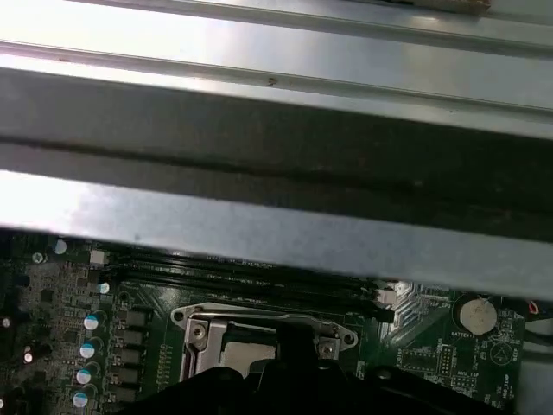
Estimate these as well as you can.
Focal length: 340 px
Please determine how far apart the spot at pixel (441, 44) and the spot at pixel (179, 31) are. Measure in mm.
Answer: Best guess: 166mm.
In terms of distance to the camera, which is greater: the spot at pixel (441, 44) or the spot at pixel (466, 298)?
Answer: My answer is the spot at pixel (441, 44).
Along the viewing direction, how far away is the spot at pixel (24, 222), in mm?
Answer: Approximately 40mm.
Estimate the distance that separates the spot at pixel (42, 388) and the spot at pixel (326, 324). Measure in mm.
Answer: Close to 160mm.
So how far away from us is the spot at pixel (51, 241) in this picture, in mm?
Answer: It's roughly 189mm from the lens.
